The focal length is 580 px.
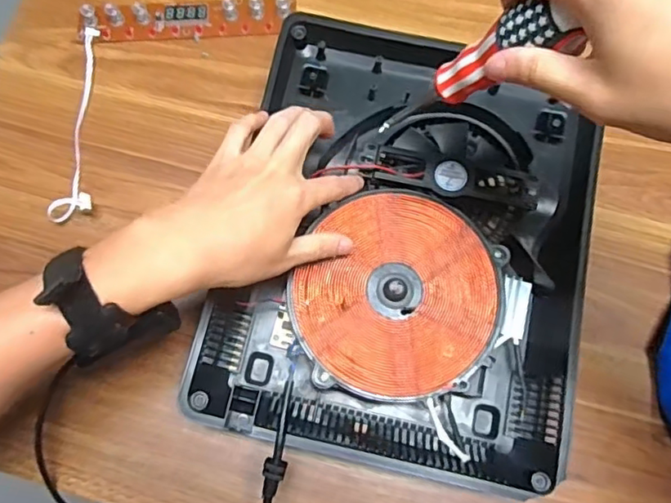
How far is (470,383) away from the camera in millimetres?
425

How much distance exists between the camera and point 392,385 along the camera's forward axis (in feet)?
1.368

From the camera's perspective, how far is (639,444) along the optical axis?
18.07 inches

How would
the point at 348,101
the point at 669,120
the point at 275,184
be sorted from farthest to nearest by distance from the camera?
the point at 348,101, the point at 275,184, the point at 669,120

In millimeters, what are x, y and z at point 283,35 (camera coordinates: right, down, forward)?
(-46, -182, 487)

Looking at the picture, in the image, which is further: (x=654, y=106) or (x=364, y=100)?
(x=364, y=100)

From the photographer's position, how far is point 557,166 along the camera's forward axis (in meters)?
0.482

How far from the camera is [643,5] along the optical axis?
23.1 cm

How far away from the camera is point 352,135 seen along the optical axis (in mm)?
469

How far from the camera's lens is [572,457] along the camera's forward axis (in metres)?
0.458

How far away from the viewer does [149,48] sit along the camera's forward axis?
1.772 feet

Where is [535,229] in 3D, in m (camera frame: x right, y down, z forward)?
(0.161, -0.017, 0.478)

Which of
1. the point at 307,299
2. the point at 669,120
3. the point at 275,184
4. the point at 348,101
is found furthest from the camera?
the point at 348,101

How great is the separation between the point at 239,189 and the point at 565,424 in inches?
10.87

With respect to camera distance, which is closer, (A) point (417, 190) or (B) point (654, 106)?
(B) point (654, 106)

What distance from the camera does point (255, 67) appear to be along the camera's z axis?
0.540 m

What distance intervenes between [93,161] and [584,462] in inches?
18.90

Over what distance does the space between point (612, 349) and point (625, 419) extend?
0.178ft

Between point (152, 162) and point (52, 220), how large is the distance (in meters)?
0.099

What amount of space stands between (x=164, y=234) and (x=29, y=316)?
8.5 centimetres

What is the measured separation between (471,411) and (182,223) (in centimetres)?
26.1

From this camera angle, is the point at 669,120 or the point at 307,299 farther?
the point at 307,299

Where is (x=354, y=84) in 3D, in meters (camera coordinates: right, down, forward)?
(0.015, -0.146, 0.506)
